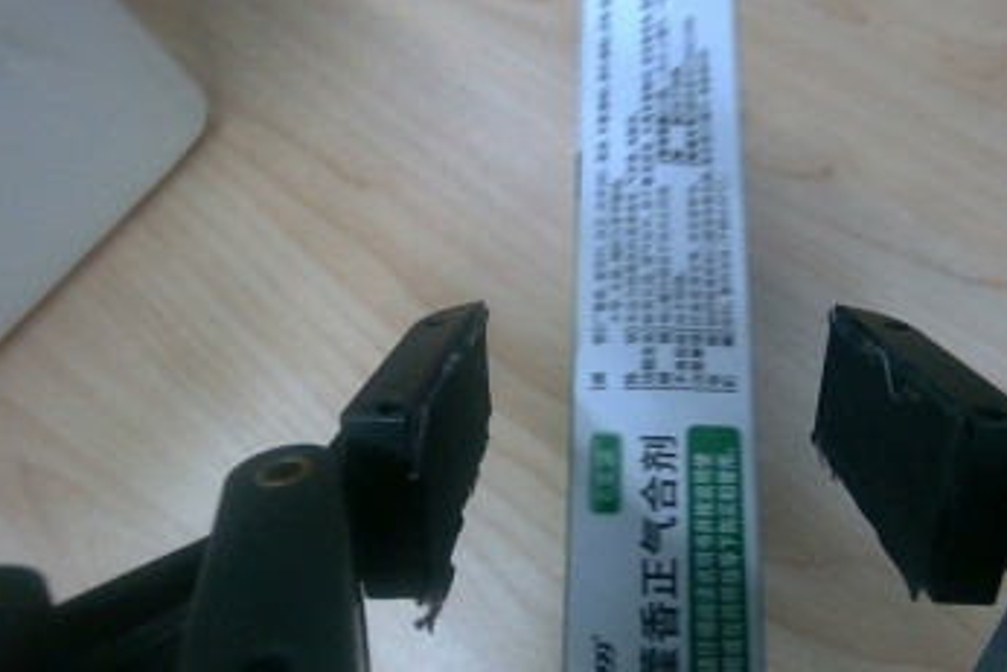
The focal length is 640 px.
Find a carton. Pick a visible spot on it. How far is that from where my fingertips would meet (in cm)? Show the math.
Where the fingertips would meet: pixel (642, 359), depth ≈ 11.2 cm
Carton: pixel (662, 266), depth ≈ 10.0 cm
Forward = object depth - fingertip depth = 10.0 - 11.2 = -1.2 cm
Right of the fingertips ≈ 0.2 cm
Down from the fingertips ≈ -1.5 cm
Distance = √(forward² + right² + down²) = √((-1.2)² + 0.2² + (-1.5)²) = 1.9 cm
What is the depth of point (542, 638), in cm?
17.2
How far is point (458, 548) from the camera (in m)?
0.179
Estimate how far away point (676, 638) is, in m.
0.086
